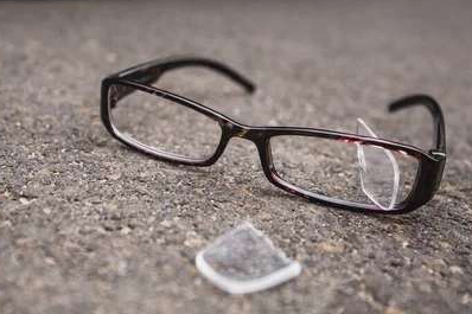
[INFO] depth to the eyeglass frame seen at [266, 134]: 27.7 cm
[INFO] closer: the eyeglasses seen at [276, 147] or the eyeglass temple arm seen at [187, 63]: The eyeglasses
